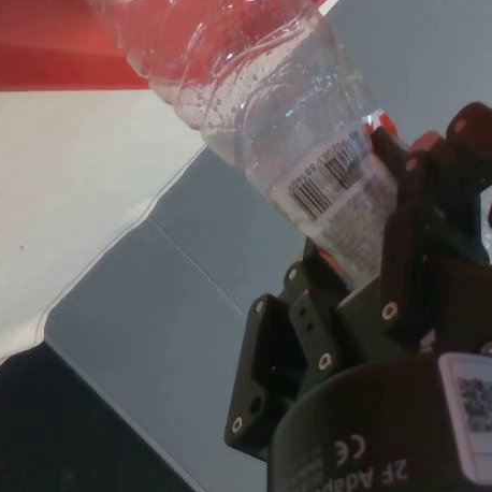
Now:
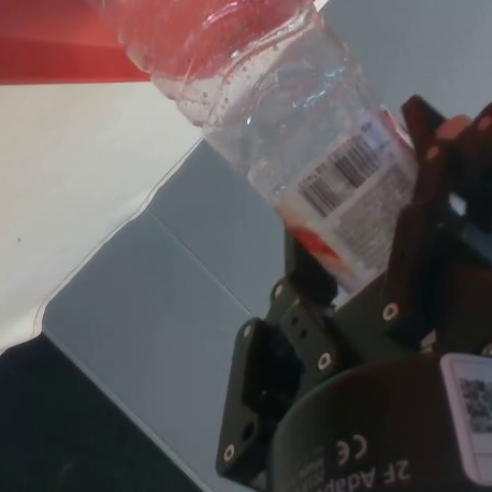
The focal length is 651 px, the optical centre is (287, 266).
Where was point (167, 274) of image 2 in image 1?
[169, 283]
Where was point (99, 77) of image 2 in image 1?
[99, 85]
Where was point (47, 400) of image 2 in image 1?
[49, 408]
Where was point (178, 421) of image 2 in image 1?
[180, 430]
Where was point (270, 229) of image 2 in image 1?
[271, 237]
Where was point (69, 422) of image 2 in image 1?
[71, 431]
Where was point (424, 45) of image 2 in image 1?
[425, 55]
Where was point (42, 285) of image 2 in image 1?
[44, 292]
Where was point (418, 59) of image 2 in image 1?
[418, 69]
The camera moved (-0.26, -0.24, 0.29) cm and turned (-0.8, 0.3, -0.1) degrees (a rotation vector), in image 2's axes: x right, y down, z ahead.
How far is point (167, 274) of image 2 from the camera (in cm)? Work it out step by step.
In image 1: (169, 283)
Lens distortion: small
With the camera's turn undone = (169, 283) rotated by (0.8, -0.3, 0.1) degrees = (165, 274)
Disparity in x = 165 − 167 = -2 px, too small to triangulate
Estimated depth ≈ 142.4 cm
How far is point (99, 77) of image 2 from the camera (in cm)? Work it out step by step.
In image 1: (99, 85)
Lens distortion: small
With the camera's turn undone = (99, 85) rotated by (0.8, -0.3, 0.1) degrees = (95, 75)
Disparity in x = 95 − 99 = -4 px, too small to triangulate
Estimated depth ≈ 28.5 cm
